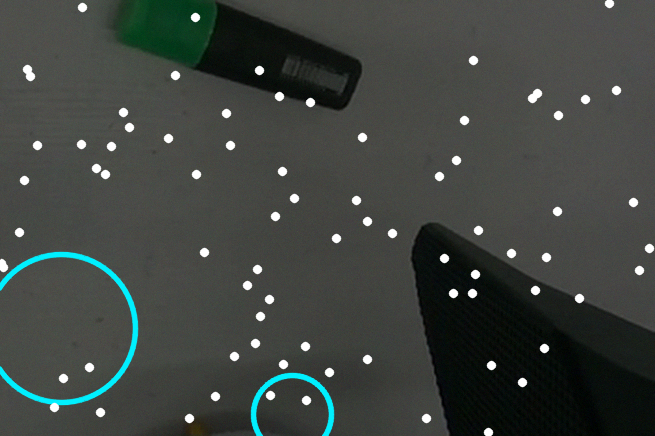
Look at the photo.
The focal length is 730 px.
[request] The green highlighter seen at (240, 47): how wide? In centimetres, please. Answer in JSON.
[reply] {"result_cm": 2.6}
